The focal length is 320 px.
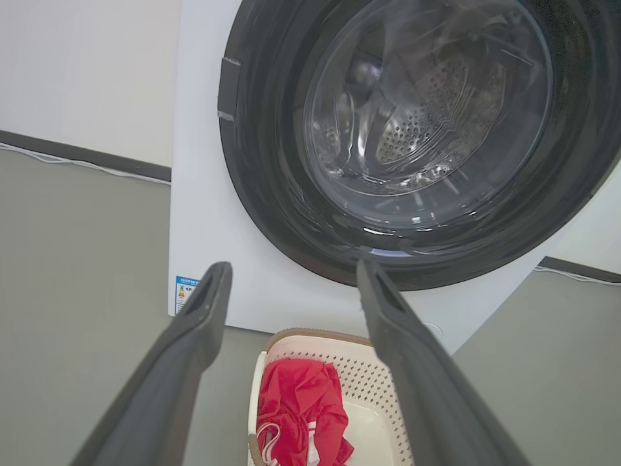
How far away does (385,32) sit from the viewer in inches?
13.58

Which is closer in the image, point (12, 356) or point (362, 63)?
point (362, 63)

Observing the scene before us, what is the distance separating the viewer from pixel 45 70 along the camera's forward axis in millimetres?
699

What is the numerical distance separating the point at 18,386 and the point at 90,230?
0.362 metres

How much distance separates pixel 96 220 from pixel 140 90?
0.330 metres

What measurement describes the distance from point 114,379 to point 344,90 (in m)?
0.553

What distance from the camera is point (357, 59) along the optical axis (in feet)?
1.203

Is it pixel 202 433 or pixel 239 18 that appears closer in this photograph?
pixel 239 18

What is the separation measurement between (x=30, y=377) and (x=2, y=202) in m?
0.472

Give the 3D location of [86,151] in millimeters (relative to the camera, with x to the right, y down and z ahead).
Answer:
(-602, -220, 811)

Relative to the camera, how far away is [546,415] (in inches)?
27.85

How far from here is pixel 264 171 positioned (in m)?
0.404

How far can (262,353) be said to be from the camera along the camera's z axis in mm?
456

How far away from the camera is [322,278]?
0.531m

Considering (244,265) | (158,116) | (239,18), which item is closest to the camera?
(239,18)

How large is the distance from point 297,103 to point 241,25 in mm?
102

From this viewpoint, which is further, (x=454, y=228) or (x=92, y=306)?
(x=92, y=306)

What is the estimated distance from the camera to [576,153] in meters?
0.383

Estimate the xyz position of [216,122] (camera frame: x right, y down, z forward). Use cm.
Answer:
(-11.7, -13.7, 38.4)

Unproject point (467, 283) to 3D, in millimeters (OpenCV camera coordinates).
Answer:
(264, 84, 545)

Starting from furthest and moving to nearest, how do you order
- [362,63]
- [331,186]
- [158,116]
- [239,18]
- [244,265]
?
[158,116] > [244,265] > [331,186] > [362,63] > [239,18]

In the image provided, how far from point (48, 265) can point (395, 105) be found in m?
0.707

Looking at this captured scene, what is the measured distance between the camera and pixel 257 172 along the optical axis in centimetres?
40.2
